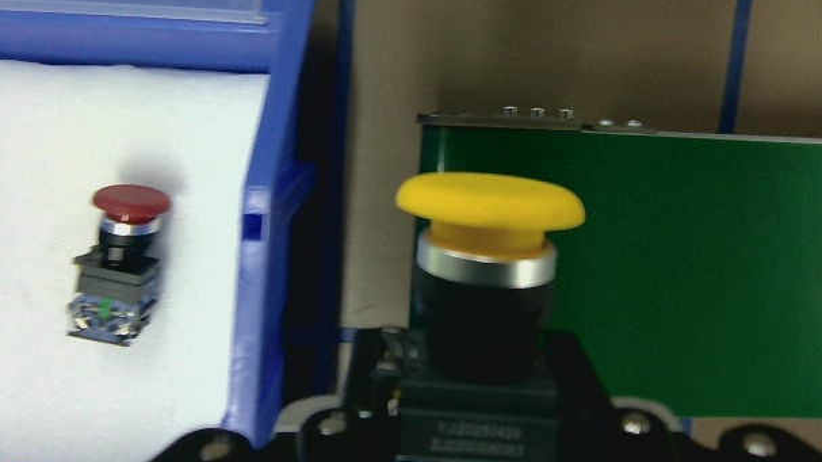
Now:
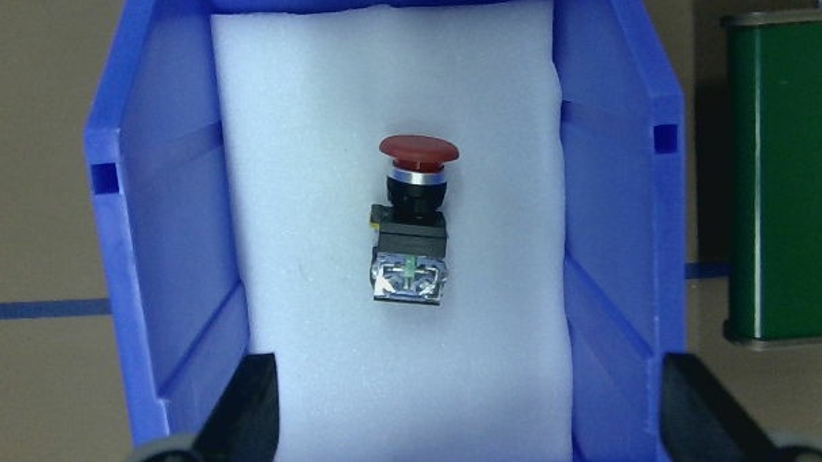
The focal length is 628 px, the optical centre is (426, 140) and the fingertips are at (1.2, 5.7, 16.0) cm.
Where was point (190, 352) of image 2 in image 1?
out of view
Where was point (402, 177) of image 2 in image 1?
[106, 227]
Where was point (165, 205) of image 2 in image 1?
out of view
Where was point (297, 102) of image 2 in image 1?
[36, 143]
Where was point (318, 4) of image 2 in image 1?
[69, 58]
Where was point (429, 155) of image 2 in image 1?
[135, 208]
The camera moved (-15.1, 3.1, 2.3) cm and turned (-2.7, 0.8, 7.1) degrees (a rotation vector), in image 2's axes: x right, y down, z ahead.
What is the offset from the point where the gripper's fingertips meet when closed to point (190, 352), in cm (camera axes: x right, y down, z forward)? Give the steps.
Match in image 1: out of view, so can't triangulate
Estimated depth ≈ 25.7 cm
Right of the camera = (x − centre x) × depth ÷ focal length = (190 − 426) × 25.7 ÷ 628 = -9.7 cm
Down from the camera = (y − centre y) × depth ÷ focal length = (352 − 140) × 25.7 ÷ 628 = 8.7 cm
Offset = (right, down, depth) − fingertips = (-9.7, 8.7, 25.7) − (1.2, 5.7, 16.0) = (-10.9, 3.0, 9.7) cm
Would closing now pinch that exact spot? no
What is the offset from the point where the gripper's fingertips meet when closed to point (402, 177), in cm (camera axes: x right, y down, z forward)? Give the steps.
Match in image 1: (106, 227)
Lens distortion: small
Corrected for the turn = (106, 227) rotated by (2.7, -0.8, -7.1) degrees = (109, 237)
Disparity in x = 109 − 402 = -293 px
Pixels from centre = 109 − 426 = -317 px
Depth = (focal length × move right − pixels from centre × move ahead) ÷ disparity = (628 × (-15.1) − (-317) × 2.3) ÷ (-293) = (-9482.8 − (-729.1)) ÷ (-293) = -8753.7 ÷ (-293) = 29.9 cm
Right of the camera = (x − centre x) × depth ÷ focal length = (402 − 426) × 29.9 ÷ 628 = -1.1 cm
Down from the camera = (y − centre y) × depth ÷ focal length = (177 − 140) × 29.9 ÷ 628 = 1.8 cm
Offset = (right, down, depth) − fingertips = (-1.1, 1.8, 29.9) − (1.2, 5.7, 16.0) = (-2.3, -3.9, 13.9) cm
Would closing now pinch that exact spot? no
